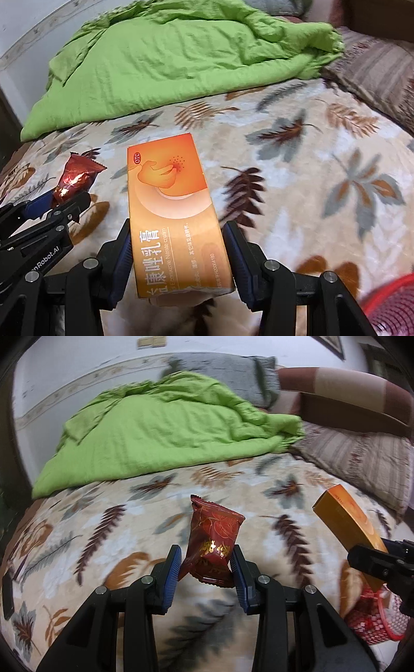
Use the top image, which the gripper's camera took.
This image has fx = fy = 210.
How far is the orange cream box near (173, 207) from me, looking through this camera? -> Approximately 11 cm.
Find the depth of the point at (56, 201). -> The point at (56, 201) sits about 17 cm away.
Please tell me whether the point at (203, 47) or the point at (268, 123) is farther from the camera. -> Probably the point at (203, 47).
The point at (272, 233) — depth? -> About 22 cm from the camera.
